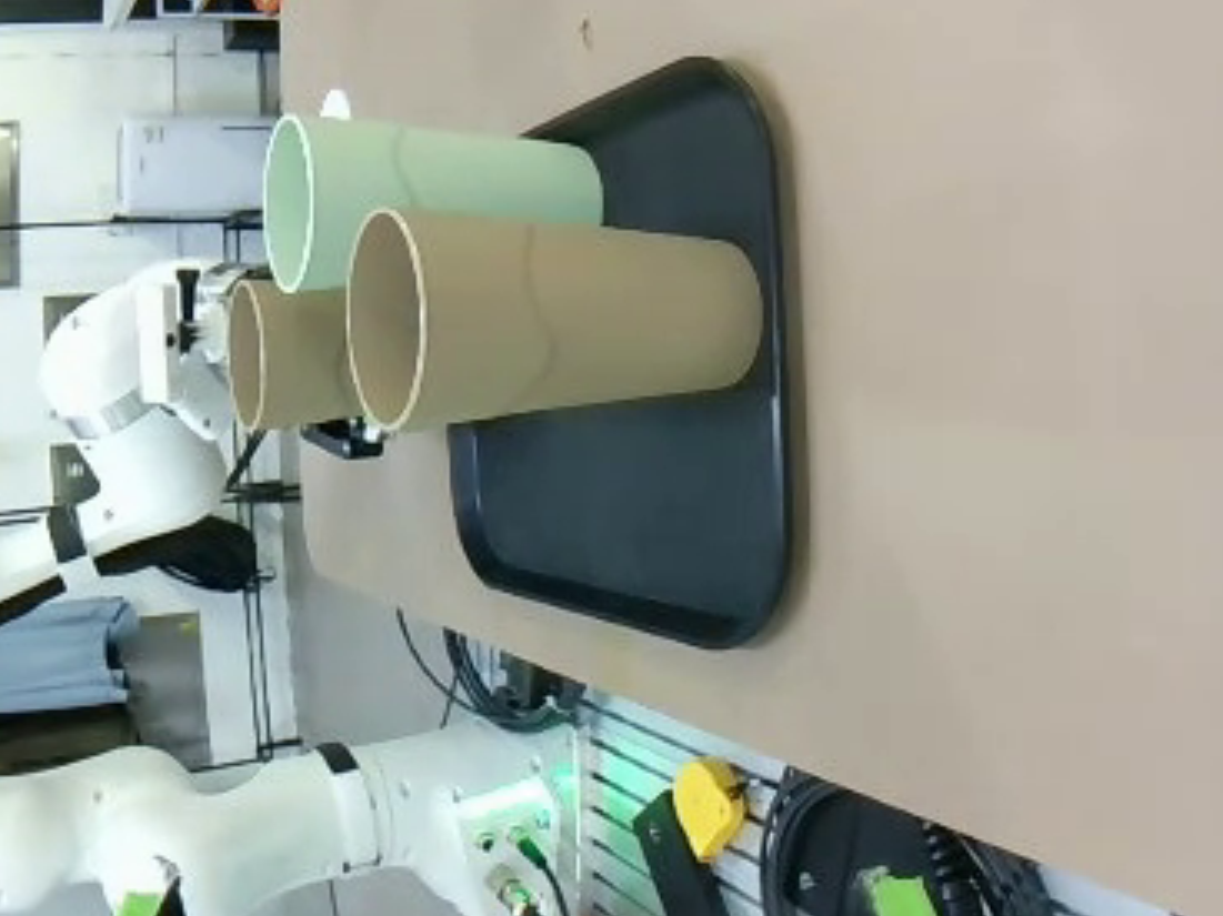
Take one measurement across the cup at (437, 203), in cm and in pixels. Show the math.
Real size ≈ 17.3 cm
Edge pixels: (264, 203), (601, 203)
Size in pixels = 601 - 264 = 337 px
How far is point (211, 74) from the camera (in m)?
4.08
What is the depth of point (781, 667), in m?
0.51
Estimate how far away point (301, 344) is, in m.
0.63
